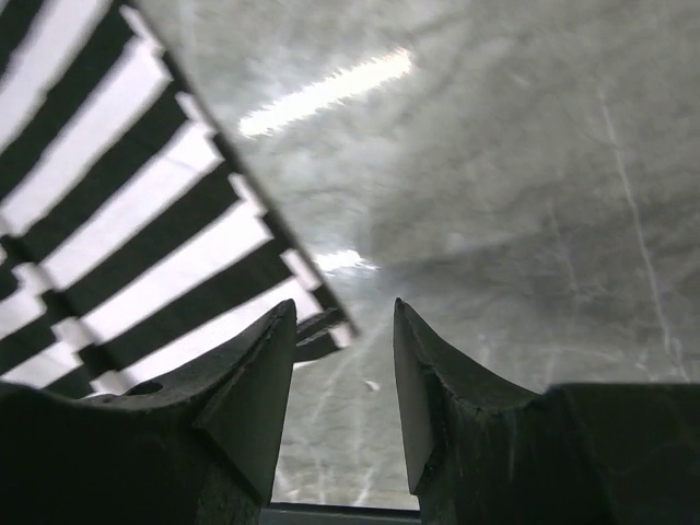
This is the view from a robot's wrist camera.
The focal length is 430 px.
The z-distance from the camera to pixel (528, 321) is 15.9 cm.
The z-distance from the camera to pixel (326, 248) is 17.8 cm.
The z-distance from the camera to pixel (616, 56) is 12.2 cm.
